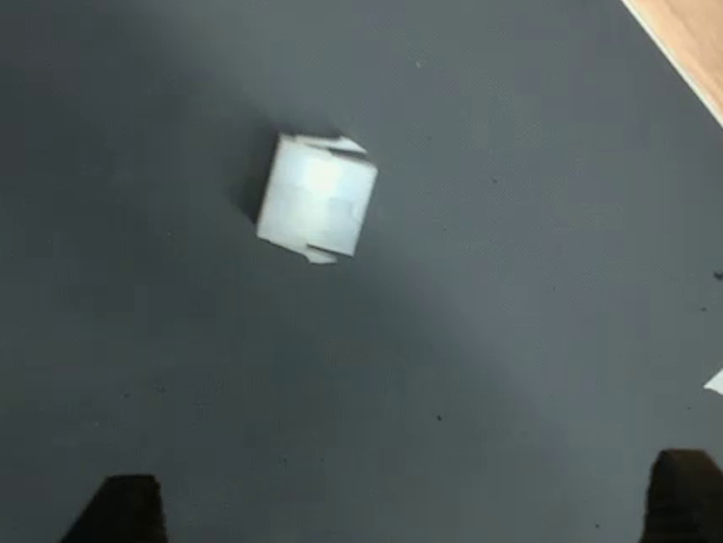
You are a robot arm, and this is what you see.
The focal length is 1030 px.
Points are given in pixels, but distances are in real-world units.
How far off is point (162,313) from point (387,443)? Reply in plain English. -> Just about 6.9 centimetres.
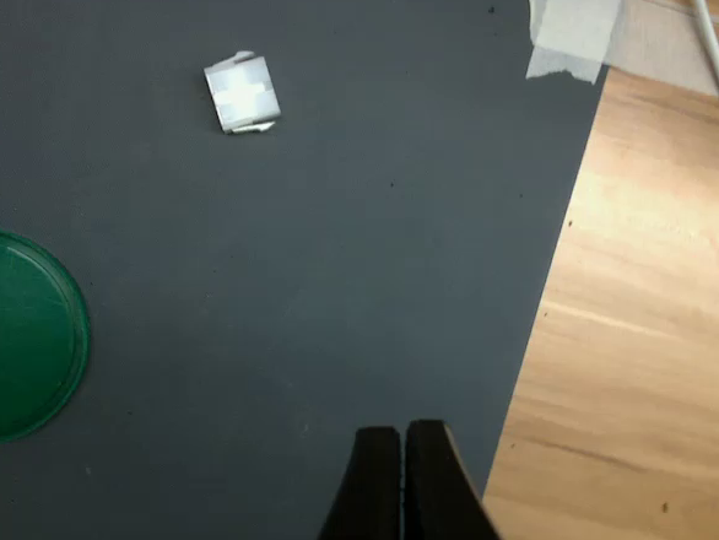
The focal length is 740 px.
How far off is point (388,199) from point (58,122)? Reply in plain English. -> Just about 13.5 centimetres.
